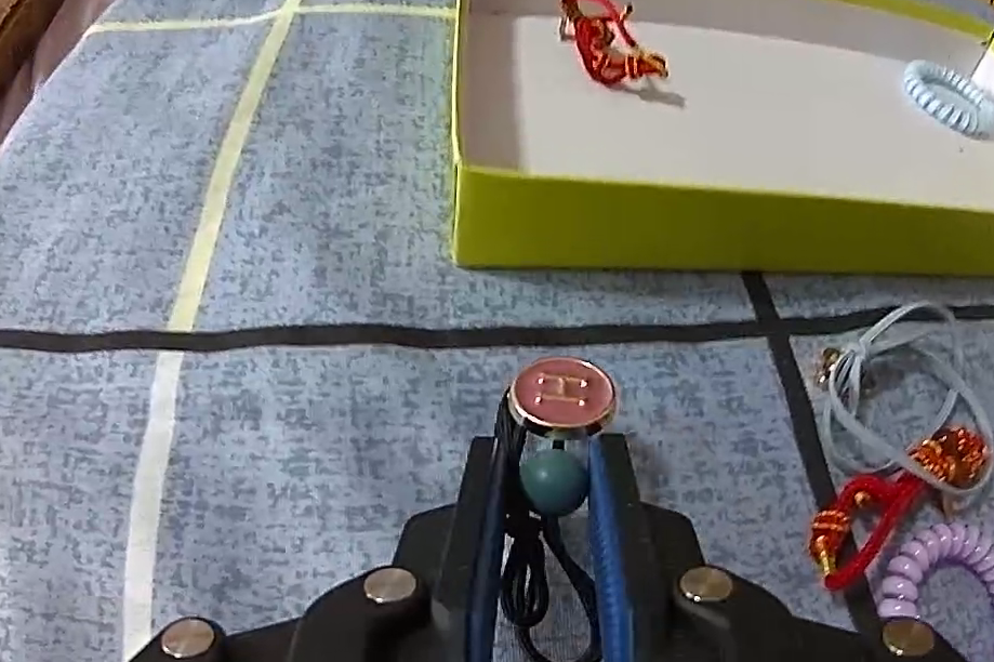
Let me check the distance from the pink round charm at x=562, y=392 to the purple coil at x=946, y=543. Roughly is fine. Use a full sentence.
distance from the pink round charm at x=562, y=392 to the purple coil at x=946, y=543 is roughly 0.10 meters
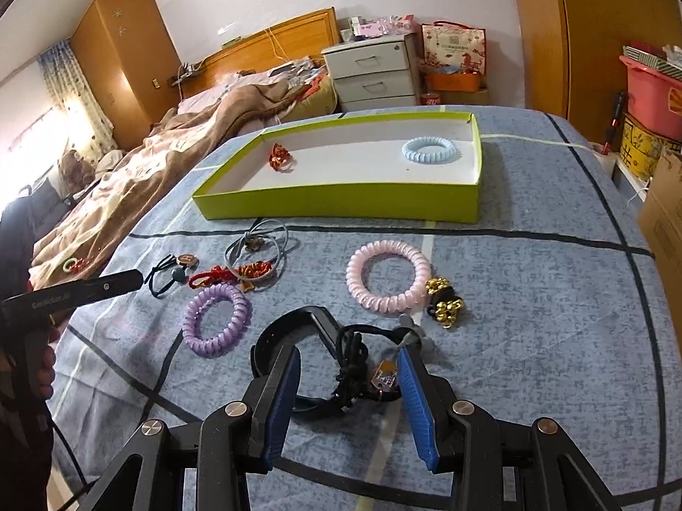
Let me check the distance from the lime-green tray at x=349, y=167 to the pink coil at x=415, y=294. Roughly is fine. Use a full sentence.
distance from the lime-green tray at x=349, y=167 to the pink coil at x=415, y=294 is roughly 0.17 meters
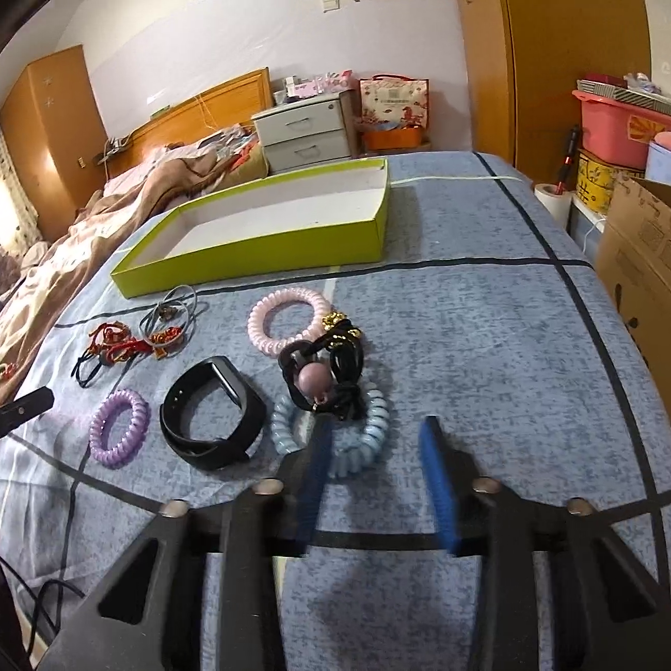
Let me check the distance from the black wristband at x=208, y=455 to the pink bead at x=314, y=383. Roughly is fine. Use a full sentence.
distance from the black wristband at x=208, y=455 to the pink bead at x=314, y=383 is roughly 0.06 meters
